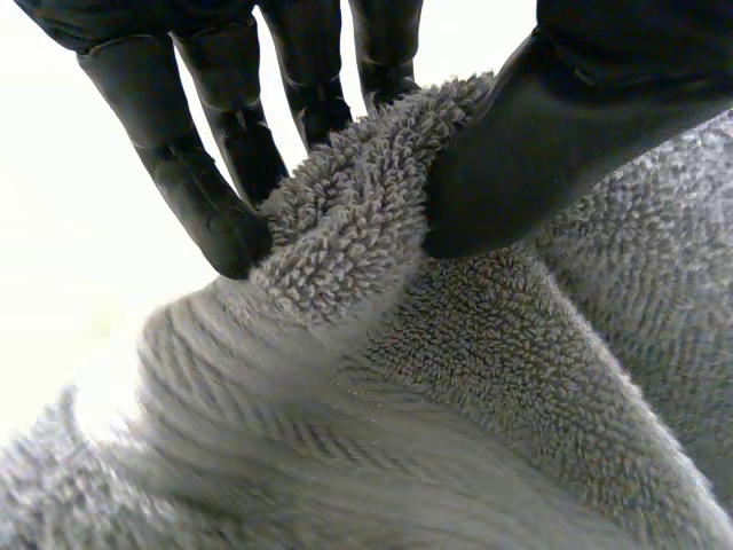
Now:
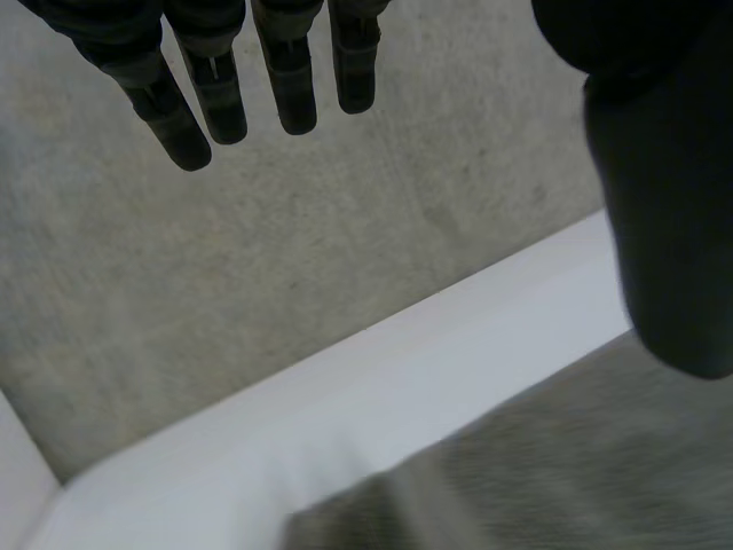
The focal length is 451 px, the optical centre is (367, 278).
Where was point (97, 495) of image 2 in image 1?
out of view
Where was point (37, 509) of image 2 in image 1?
out of view
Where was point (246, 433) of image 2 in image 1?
out of view
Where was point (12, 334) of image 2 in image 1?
out of view
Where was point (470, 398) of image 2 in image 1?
out of view
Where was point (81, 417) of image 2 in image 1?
out of view
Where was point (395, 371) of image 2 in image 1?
out of view
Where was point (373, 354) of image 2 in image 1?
out of view
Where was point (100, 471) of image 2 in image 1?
out of view
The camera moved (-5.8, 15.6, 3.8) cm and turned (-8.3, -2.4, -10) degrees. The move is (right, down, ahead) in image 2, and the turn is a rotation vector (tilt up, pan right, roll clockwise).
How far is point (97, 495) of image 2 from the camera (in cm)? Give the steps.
In image 1: out of view, so can't triangulate
Depth: about 47.1 cm
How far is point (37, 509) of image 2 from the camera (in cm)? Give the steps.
In image 1: out of view, so can't triangulate
Depth: about 47.3 cm
